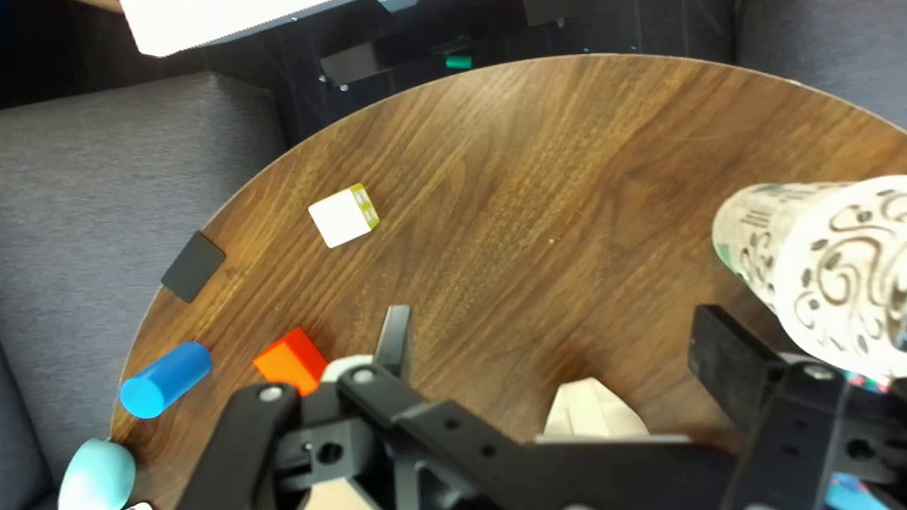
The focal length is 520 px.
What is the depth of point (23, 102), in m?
1.411
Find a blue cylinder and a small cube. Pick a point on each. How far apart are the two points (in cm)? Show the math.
Blue cylinder: pixel (161, 383), depth ≈ 34.2 cm
Small cube: pixel (344, 214), depth ≈ 33.0 cm
Difference in the image plane ≈ 16.5 cm
Depth difference = 34.2 - 33.0 = 1.2 cm
Straight-line distance = √(difference in the image plane² + depth difference²) = √(16.5² + 1.2²) = 16.5 cm
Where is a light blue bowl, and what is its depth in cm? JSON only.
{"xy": [99, 479], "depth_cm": 37.7}
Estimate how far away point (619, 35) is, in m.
1.283
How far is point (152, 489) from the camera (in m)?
0.429
